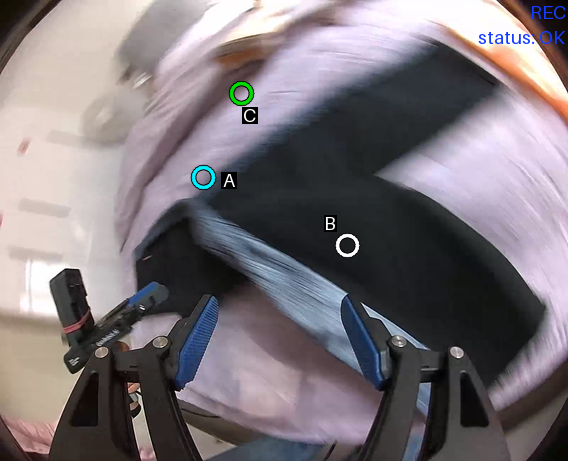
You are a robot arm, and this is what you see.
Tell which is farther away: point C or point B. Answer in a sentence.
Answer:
I'd go with point C.
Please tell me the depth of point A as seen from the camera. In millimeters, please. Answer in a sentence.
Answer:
I'd estimate 340 millimeters.
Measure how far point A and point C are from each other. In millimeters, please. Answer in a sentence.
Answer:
It's about 160 millimeters.
